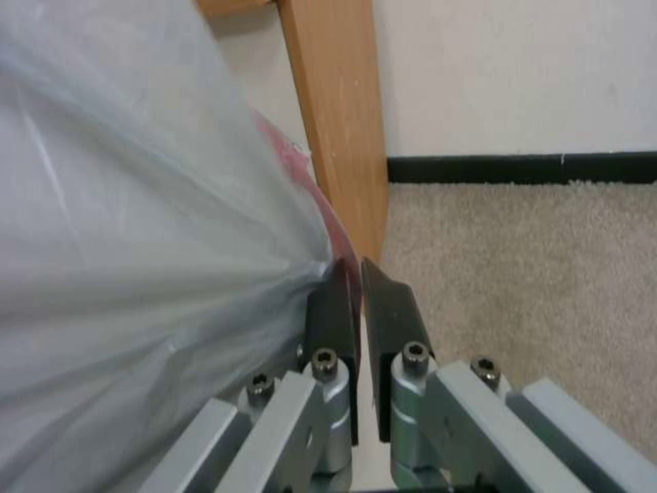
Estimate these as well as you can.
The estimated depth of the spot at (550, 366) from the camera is 20.4 in.
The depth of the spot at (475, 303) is 23.6 in.
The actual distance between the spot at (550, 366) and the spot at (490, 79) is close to 15.8 in.
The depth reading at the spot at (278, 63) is 12.5 in.
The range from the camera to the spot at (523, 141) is 27.4 in.
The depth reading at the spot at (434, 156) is 29.9 in.
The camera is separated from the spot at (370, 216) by 23.6 in.
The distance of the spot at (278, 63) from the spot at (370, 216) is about 12.6 in.
